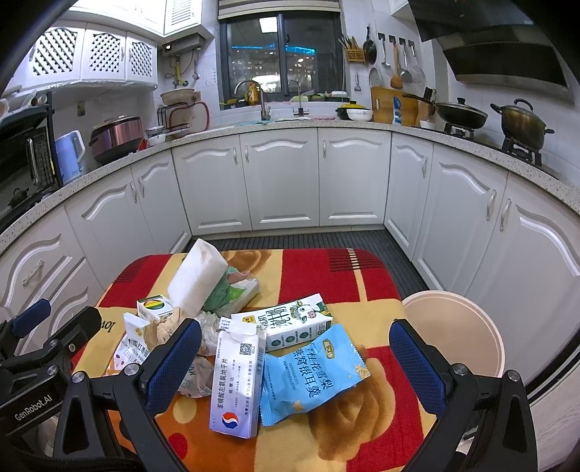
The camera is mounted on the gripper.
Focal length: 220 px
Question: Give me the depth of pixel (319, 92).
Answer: About 1.51 m.

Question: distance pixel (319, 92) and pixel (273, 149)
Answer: About 0.89 m.

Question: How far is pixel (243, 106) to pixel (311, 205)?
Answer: About 1.03 m.

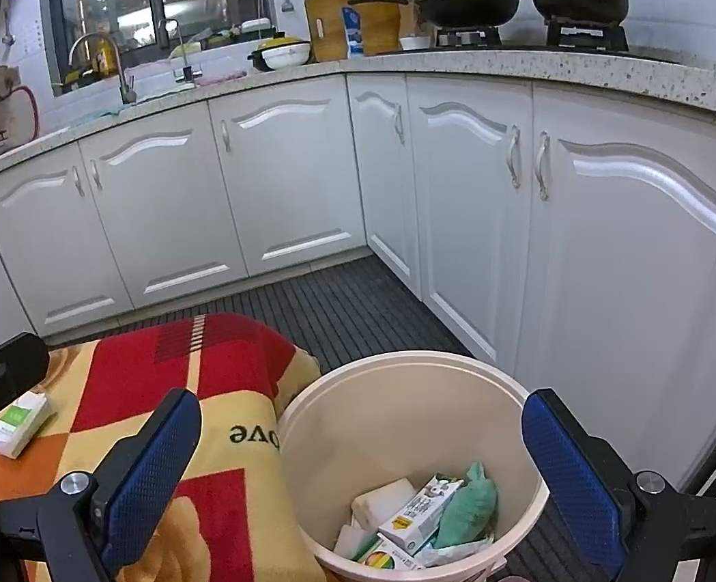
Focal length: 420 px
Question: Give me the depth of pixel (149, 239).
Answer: About 1.33 m.

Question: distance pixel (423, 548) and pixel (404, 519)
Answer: About 0.05 m.

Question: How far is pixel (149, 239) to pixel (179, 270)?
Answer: About 0.16 m.

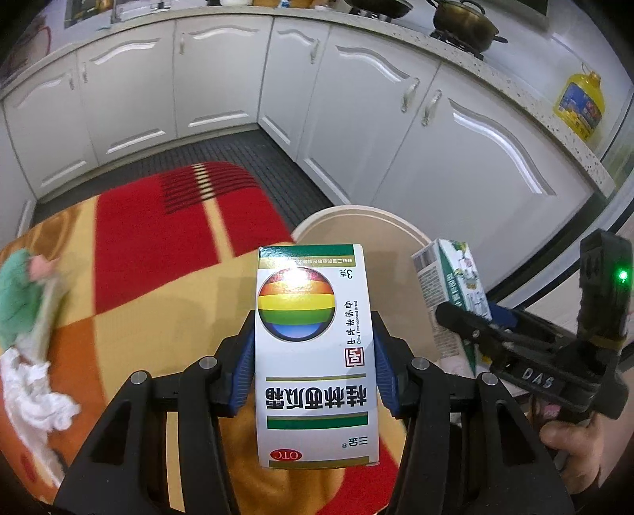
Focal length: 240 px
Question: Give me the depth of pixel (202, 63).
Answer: About 0.76 m.

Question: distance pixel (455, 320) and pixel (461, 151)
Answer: About 0.49 m.

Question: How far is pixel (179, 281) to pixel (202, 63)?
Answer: About 1.16 m.

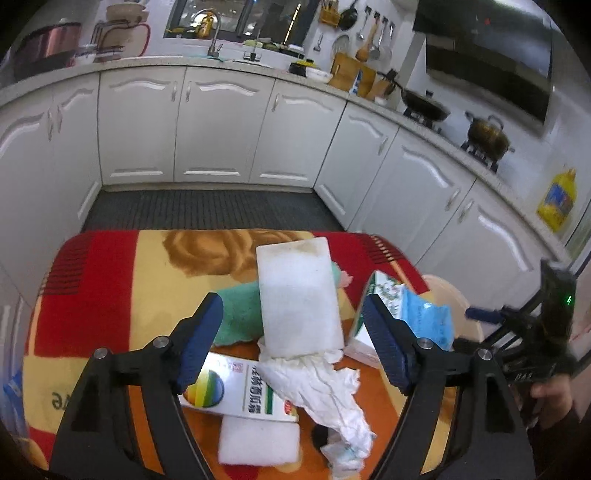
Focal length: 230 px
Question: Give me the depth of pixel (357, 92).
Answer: About 1.18 m.

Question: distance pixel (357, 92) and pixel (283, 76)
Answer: About 0.53 m.

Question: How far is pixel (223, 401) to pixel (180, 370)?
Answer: About 0.10 m.

